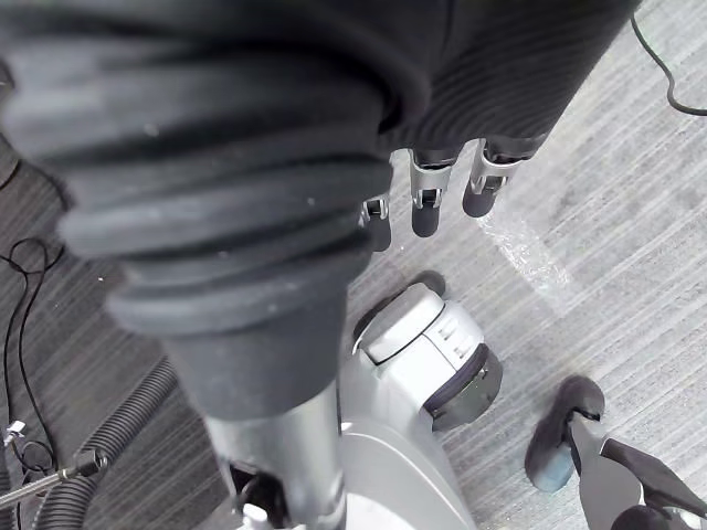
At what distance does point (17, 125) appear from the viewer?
0.038m

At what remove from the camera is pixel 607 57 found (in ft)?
1.712

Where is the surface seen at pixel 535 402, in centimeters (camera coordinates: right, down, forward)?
(32.3, 21.0, 56.5)

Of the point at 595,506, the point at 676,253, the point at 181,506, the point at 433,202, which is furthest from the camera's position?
the point at 181,506

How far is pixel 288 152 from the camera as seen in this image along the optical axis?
46 mm

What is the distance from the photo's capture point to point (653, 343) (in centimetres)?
52.9

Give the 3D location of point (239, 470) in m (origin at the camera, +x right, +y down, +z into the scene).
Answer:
(-0.024, 0.044, 0.076)

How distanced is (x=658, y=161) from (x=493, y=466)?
1.865 feet

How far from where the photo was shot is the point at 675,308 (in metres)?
0.522

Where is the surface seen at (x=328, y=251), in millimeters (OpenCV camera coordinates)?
(-3, -5, 57)

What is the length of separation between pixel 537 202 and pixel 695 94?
0.944 feet

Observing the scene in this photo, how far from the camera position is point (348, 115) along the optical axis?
0.162 ft

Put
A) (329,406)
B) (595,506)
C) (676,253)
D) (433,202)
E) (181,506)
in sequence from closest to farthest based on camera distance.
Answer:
(329,406), (433,202), (595,506), (676,253), (181,506)

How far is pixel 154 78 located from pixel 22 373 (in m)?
1.062

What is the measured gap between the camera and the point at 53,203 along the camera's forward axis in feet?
2.359

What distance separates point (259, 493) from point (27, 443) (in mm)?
1065

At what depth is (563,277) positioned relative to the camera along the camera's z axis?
547 millimetres

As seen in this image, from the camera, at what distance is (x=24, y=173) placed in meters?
0.727

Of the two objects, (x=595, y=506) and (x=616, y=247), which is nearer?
(x=595, y=506)

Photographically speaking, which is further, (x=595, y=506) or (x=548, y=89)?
(x=595, y=506)

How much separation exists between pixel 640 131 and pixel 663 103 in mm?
56

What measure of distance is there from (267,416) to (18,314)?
1016 millimetres
